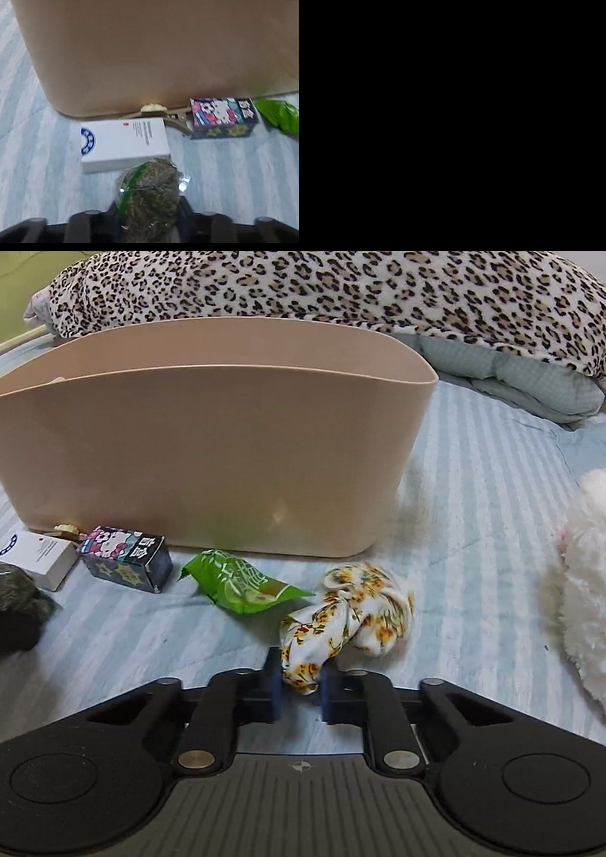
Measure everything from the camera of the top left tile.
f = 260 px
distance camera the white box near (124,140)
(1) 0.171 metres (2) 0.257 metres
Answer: 1
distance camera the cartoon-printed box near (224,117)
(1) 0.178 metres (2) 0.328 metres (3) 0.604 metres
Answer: 1
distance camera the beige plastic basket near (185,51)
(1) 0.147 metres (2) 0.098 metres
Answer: 1
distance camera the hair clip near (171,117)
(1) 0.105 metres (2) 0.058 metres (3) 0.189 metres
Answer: 3
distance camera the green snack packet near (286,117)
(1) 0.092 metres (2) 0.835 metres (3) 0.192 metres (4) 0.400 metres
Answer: 3
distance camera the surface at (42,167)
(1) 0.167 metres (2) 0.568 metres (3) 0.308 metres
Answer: 1
